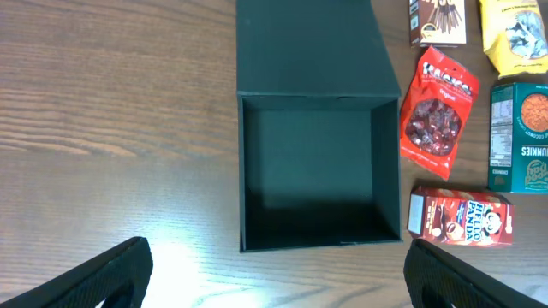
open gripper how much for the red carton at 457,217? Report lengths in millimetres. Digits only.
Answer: 74
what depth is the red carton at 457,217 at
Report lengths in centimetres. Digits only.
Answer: 38.7
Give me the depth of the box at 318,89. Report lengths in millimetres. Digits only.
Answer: 332
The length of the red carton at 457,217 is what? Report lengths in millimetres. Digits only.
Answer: 144
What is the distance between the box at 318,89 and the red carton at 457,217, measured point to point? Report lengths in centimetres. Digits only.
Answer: 26.9
